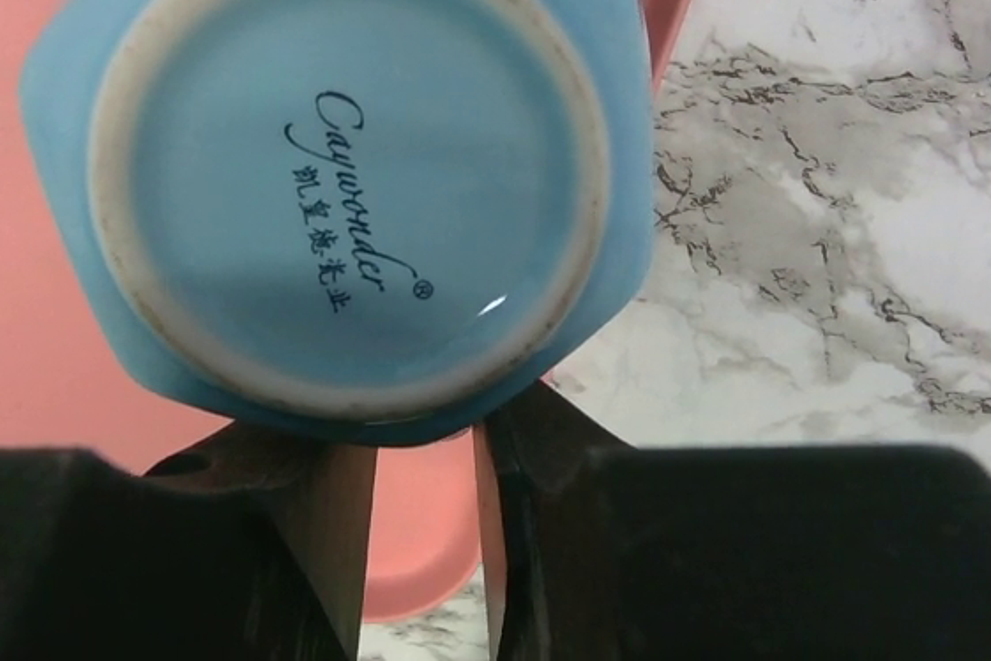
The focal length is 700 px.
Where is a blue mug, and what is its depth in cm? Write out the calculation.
Location: (336, 82)
Edges: (27, 129), (649, 129)
Apparent size = 649 - 27 = 622 px
Real size ~ 6.1 cm
Distance = focal length * real size / apparent size = 700 * 6.1 / 622 = 6.9 cm
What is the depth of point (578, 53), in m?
0.065
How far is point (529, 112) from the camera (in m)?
0.065
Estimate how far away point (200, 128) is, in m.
0.063
